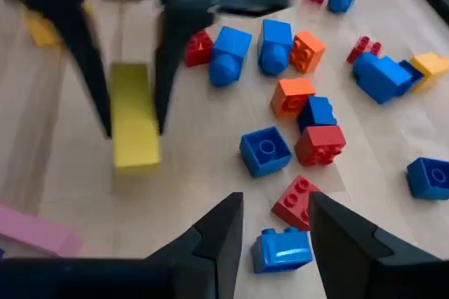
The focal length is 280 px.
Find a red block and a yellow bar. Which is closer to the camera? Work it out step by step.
Red block: pixel (290, 208), depth: about 20.3 cm
Yellow bar: pixel (134, 130), depth: about 15.6 cm
Compare the depths: 15.6 < 20.3
Answer: yellow bar
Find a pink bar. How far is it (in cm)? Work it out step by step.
Position in the image: (49, 237)
Edge pixels: (22, 241), (31, 216)
Size in the image = sqrt((31 - 22)^2 + (241 - 216)^2) = 27 px
Actual size: about 1.5 cm
Depth = focal length * actual size / size in the image = 280 * 1.5 / 27 = 15.6 cm
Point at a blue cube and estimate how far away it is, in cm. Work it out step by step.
Position in the image: (433, 183)
Edge pixels: (433, 159), (433, 199)
Size in the image = 199 - 159 = 40 px
Actual size: about 3.6 cm
Depth = focal length * actual size / size in the image = 280 * 3.6 / 40 = 25.2 cm
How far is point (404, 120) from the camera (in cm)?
30.6
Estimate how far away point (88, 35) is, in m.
0.134
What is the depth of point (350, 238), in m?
0.068
